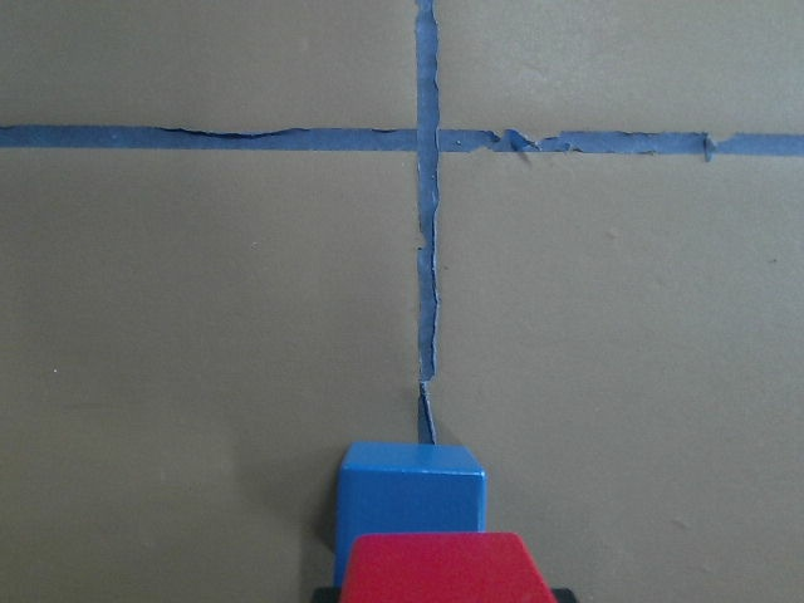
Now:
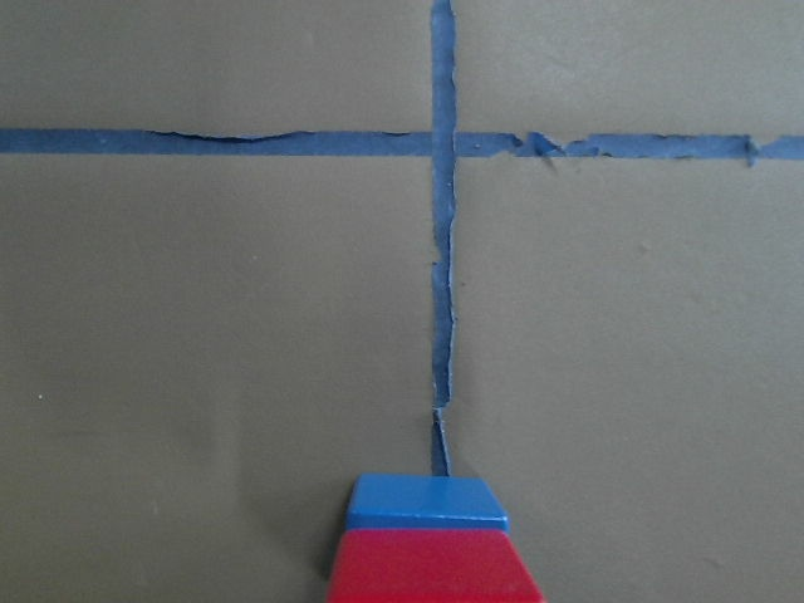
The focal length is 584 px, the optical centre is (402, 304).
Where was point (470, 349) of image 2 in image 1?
[453, 328]
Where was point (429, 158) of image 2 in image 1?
[414, 153]
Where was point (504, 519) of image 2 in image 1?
[482, 474]
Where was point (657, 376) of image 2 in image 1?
[625, 352]
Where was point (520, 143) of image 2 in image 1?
[498, 140]
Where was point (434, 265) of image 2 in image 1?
[419, 250]
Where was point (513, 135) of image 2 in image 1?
[491, 132]
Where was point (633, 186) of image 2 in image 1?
[601, 178]
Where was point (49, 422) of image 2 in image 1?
[63, 395]
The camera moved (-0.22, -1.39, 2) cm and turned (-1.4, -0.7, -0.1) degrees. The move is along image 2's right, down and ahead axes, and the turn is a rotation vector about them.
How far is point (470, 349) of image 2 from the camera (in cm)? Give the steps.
In image 1: (453, 328)
Lens distortion: small
Without the rotation = (453, 328) rotated by (1.4, 0.7, 0.1) degrees = (460, 314)
Parallax in y = 314 - 349 = -35 px
Pixels from centre = 314 - 304 = 10 px
Depth = (focal length * move down - pixels from centre * move ahead) / parallax = (584 * (-1.39) - 10 * 2) / (-35) = (-811.76 - 20) / (-35) = -831.76 / (-35) = 23.8 cm
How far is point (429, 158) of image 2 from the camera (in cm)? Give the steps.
In image 1: (414, 153)
Lens distortion: small
Without the rotation = (414, 153) rotated by (1.4, 0.7, 0.1) degrees = (422, 138)
Parallax in y = 138 - 158 = -20 px
Pixels from centre = 138 - 304 = -166 px
Depth = (focal length * move down - pixels from centre * move ahead) / parallax = (584 * (-1.39) - (-166) * 2) / (-20) = (-811.76 - (-332)) / (-20) = -479.76 / (-20) = 24.0 cm
